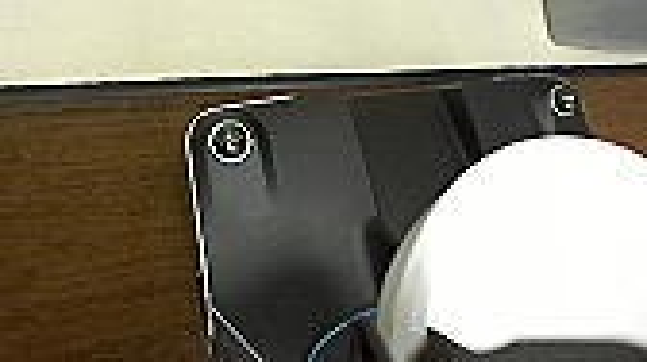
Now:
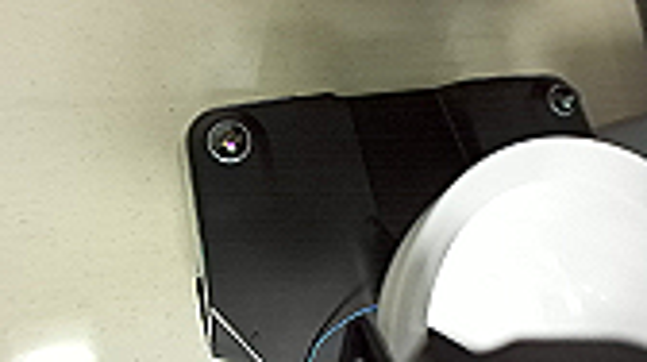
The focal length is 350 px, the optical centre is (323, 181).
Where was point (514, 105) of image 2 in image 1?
[514, 106]
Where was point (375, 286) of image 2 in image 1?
[375, 288]
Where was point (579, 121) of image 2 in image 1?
[579, 121]
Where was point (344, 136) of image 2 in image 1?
[345, 137]
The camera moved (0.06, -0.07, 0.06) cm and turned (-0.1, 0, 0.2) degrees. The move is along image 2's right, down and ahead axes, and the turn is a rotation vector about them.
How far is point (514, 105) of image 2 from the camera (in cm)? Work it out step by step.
Match in image 1: (514, 106)
Lens distortion: small
Without the rotation = (514, 106) rotated by (0.1, 0, -0.2) degrees = (514, 105)
Shift in x = 514 - 514 = 0 px, too small to triangulate
Depth by eye ~ 56.6 cm
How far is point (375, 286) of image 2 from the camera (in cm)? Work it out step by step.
Match in image 1: (375, 288)
Lens distortion: small
Without the rotation = (375, 288) rotated by (0.1, 0, -0.2) degrees = (375, 287)
Shift in y = 287 - 286 = 1 px, too small to triangulate
Depth by eye ~ 43.1 cm
